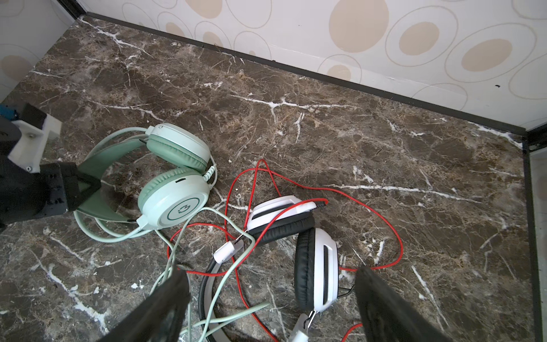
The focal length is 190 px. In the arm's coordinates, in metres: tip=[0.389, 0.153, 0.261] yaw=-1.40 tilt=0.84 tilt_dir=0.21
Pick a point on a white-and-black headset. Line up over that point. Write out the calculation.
White-and-black headset: at (316, 266)
Spot straight below the gripper: (276, 256)
Error right in the image: about 0.049 m
Error up in the image: about -0.006 m
Image right, in the arm's axes = (cos(yaw), sin(yaw)) = (cos(-1.40), sin(-1.40)) = (0.170, -0.985)
Image up, in the arm's axes = (-sin(yaw), cos(yaw)) = (0.985, 0.170)
Move = error right * image right + error up * image up = 0.049 * (0.170, -0.985) + (-0.006) * (0.985, 0.170) = (0.002, -0.049) m
Goal = tip + move = (0.389, 0.153) + (0.002, -0.049) = (0.391, 0.104) m
Length of the move = sqrt(0.002^2 + (-0.049)^2) = 0.049 m
Lined up before the move (within 0.02 m)? 0.049 >= 0.02, so no
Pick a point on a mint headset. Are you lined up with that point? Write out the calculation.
Mint headset: at (174, 189)
Spot straight below the gripper: (276, 256)
Error right in the image: about -0.135 m
Error up in the image: about 0.081 m
Image right, in the arm's axes = (cos(yaw), sin(yaw)) = (cos(-1.40), sin(-1.40)) = (0.170, -0.985)
Image up, in the arm's axes = (-sin(yaw), cos(yaw)) = (0.985, 0.170)
Move = error right * image right + error up * image up = -0.135 * (0.170, -0.985) + 0.081 * (0.985, 0.170) = (0.057, 0.147) m
Goal = tip + move = (0.389, 0.153) + (0.057, 0.147) = (0.446, 0.300) m
Length of the move = sqrt(0.057^2 + 0.147^2) = 0.158 m
Lined up (within 0.02 m)? 0.158 >= 0.02, so no
